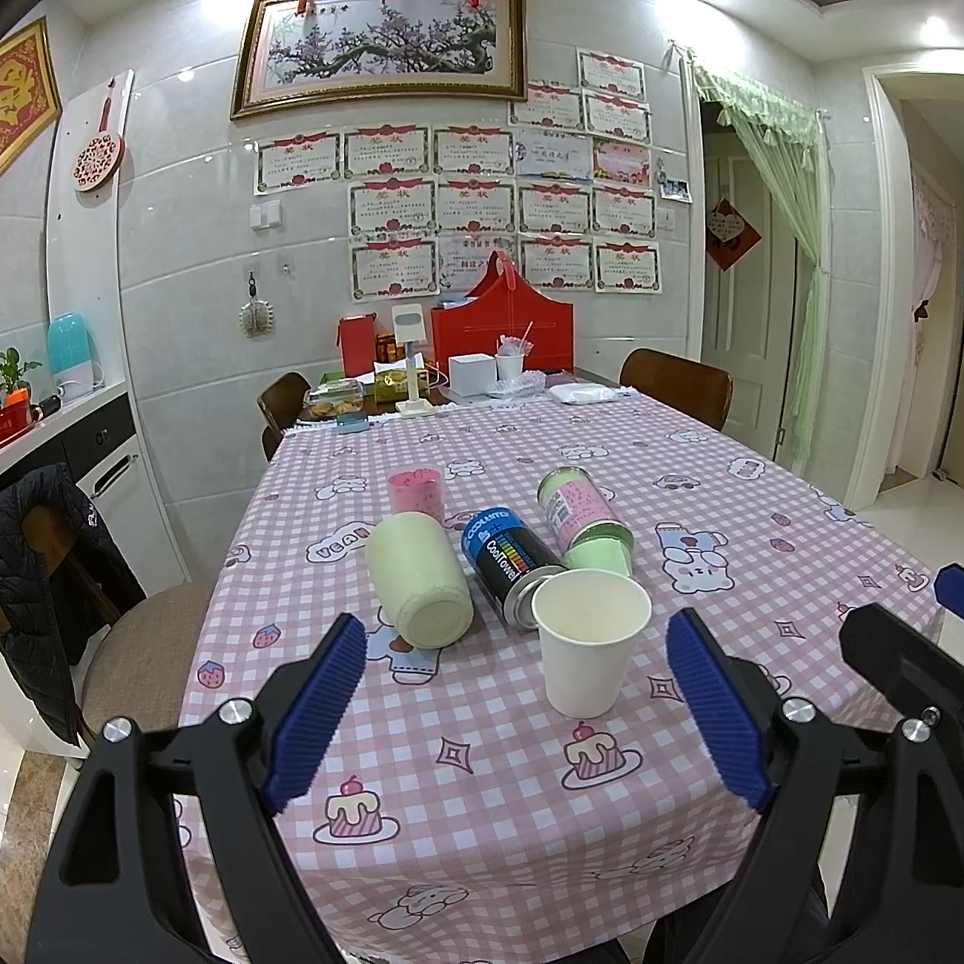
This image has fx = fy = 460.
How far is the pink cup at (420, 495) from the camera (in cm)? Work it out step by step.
Actual size: about 5.9 cm
Edges: (389, 495), (443, 495)
Size in pixels = 443 - 389 = 54 px
Depth = focal length * actual size / size in pixels = 460 * 5.9 / 54 = 50.3 cm
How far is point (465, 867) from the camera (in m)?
0.20
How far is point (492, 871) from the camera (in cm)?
20.1
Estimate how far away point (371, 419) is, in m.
0.93
